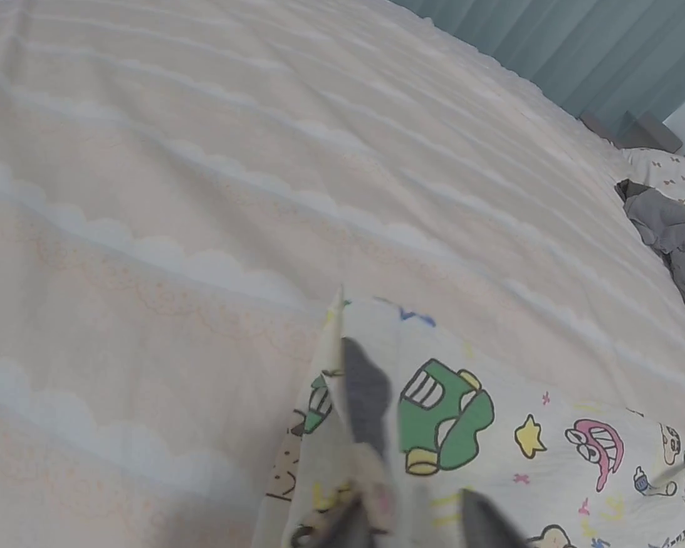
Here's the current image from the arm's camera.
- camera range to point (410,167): 255 millimeters
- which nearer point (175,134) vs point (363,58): point (175,134)
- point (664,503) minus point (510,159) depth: -257 millimeters
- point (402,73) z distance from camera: 410 millimeters
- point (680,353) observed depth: 264 millimeters
